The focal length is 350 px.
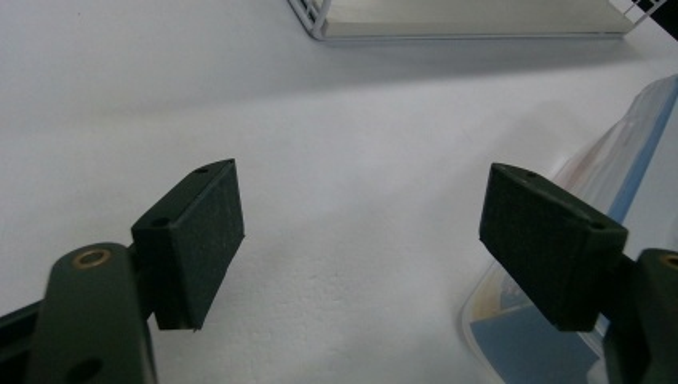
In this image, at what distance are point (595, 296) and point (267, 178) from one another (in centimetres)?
11.9

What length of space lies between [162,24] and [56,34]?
0.045m

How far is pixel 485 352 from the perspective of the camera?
0.140m

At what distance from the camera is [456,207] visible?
18.0 cm

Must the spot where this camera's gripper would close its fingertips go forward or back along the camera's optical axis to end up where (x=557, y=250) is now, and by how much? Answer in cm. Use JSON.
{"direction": "back", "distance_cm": 2.9}

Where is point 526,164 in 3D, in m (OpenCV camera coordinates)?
(0.119, -0.018, 0.220)

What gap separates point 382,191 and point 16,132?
0.481 feet

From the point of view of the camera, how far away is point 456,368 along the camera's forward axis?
135mm

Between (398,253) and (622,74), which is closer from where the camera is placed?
(398,253)

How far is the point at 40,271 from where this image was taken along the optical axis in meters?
0.107

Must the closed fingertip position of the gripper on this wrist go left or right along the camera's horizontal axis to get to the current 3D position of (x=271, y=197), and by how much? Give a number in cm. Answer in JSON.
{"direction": "left", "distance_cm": 3.4}

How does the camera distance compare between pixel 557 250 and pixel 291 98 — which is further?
pixel 291 98

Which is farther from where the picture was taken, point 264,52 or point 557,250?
point 264,52

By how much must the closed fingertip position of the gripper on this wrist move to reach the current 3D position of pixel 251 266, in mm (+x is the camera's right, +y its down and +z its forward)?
(-37, 32, 22)

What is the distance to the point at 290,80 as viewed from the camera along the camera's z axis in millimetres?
186

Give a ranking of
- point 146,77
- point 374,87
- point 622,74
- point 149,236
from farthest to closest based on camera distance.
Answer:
1. point 622,74
2. point 374,87
3. point 146,77
4. point 149,236

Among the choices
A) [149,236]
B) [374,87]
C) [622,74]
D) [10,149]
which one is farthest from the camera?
[622,74]

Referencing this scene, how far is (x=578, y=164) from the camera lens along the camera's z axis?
230mm

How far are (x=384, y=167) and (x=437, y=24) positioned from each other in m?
0.141

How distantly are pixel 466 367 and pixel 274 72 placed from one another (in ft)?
0.543

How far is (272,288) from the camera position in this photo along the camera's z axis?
128 millimetres

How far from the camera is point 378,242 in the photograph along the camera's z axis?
153 mm

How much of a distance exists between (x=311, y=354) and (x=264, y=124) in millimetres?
103

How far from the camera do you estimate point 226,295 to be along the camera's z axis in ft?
0.400

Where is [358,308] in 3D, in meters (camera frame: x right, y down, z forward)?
(0.008, 0.045, 0.135)

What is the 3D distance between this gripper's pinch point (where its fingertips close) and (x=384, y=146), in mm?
82

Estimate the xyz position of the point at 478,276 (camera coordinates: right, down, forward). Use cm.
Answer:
(6.5, 3.9, 16.2)
